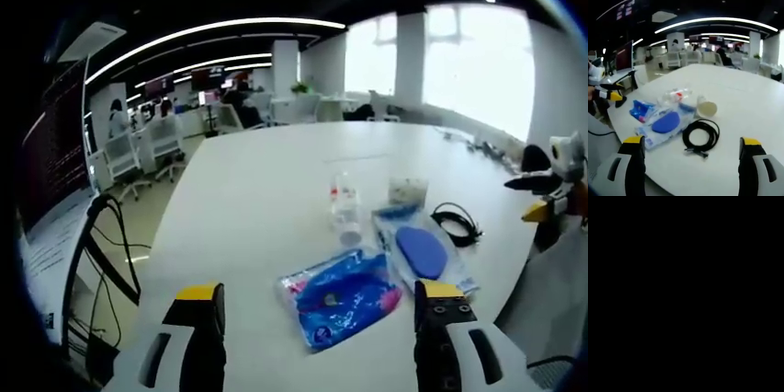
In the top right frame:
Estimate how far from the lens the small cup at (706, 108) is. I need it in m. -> 0.286 m, roughly.
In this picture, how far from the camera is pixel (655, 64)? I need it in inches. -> Somewhere near 178.2 in.
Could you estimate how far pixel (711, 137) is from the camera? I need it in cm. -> Maybe 22.1 cm.
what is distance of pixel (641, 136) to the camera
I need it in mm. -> Depth: 88 mm.
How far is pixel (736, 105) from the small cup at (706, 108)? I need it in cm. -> ~16.8 cm
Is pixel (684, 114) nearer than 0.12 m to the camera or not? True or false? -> false
